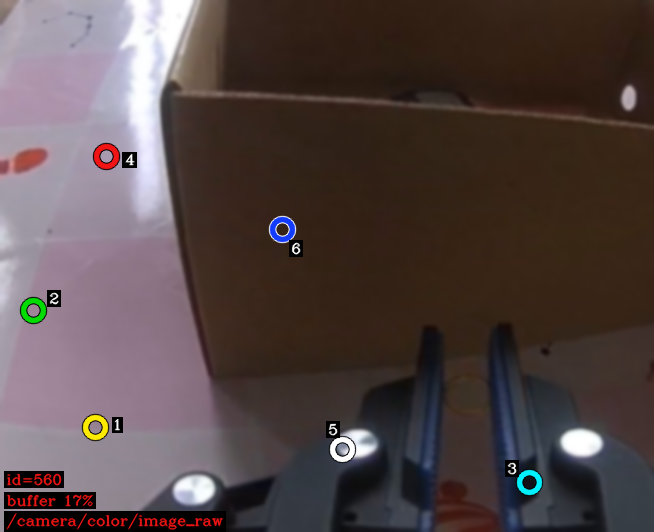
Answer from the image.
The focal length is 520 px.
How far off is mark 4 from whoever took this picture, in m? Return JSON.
{"answer_m": 0.259}
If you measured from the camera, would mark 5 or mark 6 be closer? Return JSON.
{"answer": "mark 5"}
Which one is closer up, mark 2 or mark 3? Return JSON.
{"answer": "mark 3"}
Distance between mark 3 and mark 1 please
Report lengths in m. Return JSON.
{"answer_m": 0.145}
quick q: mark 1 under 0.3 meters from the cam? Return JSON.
{"answer": true}
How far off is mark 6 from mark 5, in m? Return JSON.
{"answer_m": 0.063}
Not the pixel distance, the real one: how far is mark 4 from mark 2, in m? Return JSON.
{"answer_m": 0.102}
